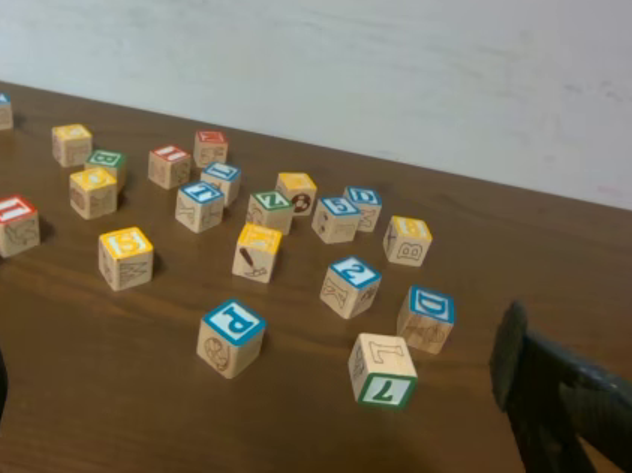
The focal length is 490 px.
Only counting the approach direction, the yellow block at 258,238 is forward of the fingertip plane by 10 inches.
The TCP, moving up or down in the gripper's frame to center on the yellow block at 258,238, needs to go 4 inches down.
